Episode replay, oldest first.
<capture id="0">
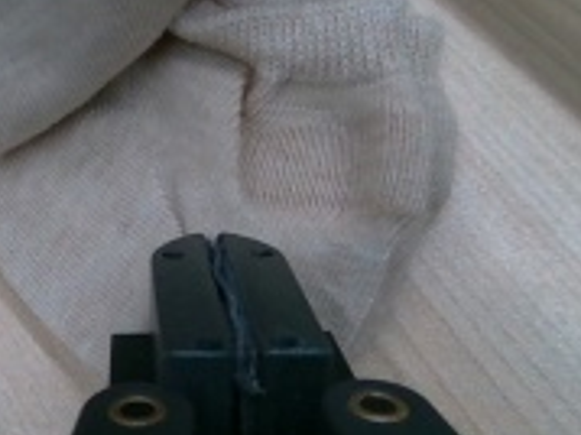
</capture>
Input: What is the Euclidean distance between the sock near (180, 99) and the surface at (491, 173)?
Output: ~5.4 cm.
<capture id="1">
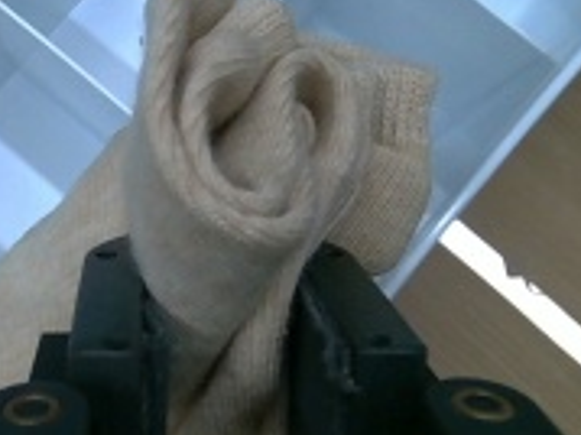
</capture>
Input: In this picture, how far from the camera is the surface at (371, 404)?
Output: ~7.4 cm.
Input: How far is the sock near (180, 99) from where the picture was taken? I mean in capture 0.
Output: ~10.6 cm.
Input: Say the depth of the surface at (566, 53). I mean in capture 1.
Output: ~18.6 cm.
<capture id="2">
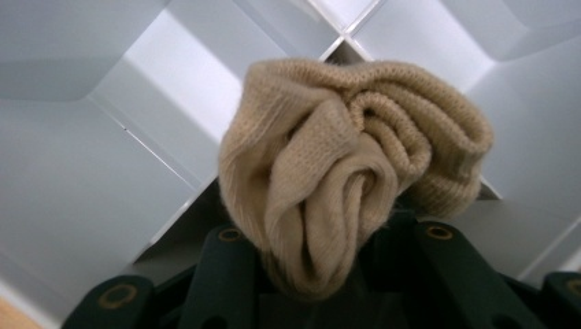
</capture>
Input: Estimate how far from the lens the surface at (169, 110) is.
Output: ~12.3 cm.
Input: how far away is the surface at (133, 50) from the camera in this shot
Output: ~11.9 cm.
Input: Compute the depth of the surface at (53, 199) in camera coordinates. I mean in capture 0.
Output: ~10.8 cm.
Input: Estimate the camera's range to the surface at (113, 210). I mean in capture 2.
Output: ~13.0 cm.
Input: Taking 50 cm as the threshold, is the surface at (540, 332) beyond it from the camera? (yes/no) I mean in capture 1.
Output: No.
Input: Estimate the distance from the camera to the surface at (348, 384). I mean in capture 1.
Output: ~7.4 cm.
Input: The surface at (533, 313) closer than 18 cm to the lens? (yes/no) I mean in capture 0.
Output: Yes.
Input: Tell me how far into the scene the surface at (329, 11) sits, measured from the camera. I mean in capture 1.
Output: ~23.0 cm.
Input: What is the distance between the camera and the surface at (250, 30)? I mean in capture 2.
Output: ~12.0 cm.
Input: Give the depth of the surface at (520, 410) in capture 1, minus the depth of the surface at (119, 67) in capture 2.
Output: -4.9 cm.
